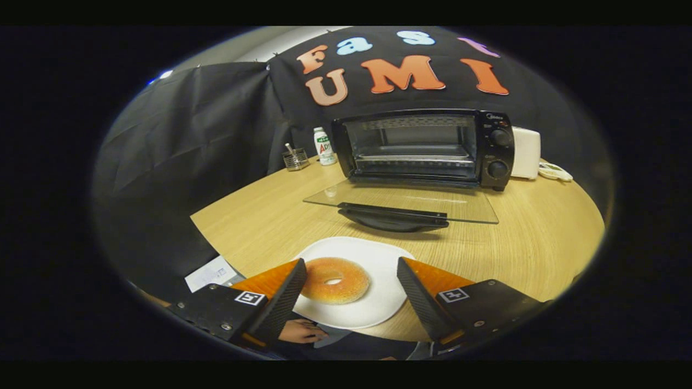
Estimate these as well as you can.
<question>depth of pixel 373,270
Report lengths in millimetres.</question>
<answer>174mm.</answer>
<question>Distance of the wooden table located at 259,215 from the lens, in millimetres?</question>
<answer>411mm.</answer>
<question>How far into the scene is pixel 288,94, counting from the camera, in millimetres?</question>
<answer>1048mm.</answer>
